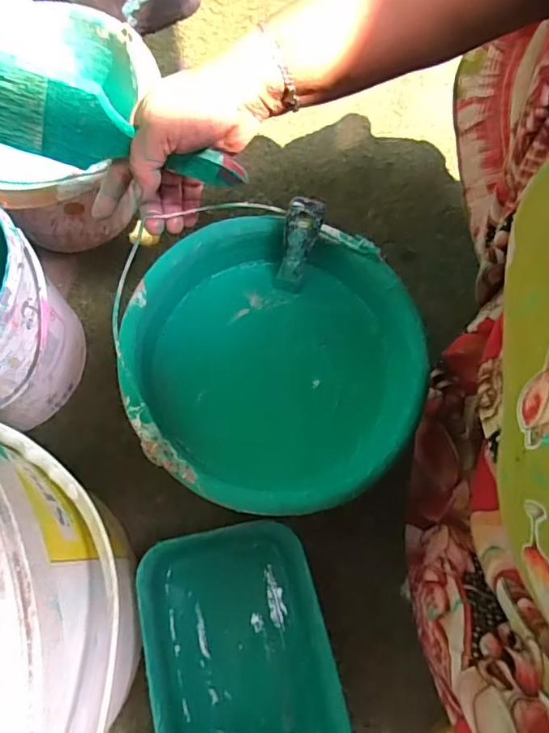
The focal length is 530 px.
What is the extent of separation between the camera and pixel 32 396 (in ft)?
1.607

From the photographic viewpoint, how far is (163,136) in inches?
13.20

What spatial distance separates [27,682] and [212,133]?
0.312 meters

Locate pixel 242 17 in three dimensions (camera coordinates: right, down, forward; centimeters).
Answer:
(-5.5, -53.7, 76.5)

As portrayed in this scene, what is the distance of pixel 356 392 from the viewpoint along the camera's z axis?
45.3 cm

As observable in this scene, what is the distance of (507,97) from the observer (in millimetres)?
468

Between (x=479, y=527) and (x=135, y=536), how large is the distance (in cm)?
30.3

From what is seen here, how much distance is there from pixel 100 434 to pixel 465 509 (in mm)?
359

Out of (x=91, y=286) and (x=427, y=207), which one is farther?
(x=427, y=207)

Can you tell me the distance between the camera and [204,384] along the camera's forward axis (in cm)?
45.9

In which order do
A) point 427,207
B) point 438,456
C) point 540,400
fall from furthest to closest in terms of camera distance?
point 427,207, point 438,456, point 540,400

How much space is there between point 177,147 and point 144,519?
35.2cm

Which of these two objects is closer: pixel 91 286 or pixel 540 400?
pixel 540 400

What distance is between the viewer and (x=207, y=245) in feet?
1.487

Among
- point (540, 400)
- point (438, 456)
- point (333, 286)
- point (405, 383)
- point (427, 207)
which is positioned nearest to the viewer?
point (540, 400)

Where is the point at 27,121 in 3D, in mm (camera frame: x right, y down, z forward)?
(-175, -172, 339)

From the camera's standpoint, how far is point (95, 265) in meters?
0.605

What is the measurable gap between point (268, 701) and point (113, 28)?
0.673 m

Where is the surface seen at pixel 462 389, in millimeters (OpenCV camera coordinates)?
(184, 19, 558)

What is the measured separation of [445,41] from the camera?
337 mm

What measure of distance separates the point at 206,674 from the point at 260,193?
1.721 ft

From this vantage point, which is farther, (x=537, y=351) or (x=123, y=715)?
(x=123, y=715)

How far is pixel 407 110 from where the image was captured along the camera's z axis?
26.65 inches
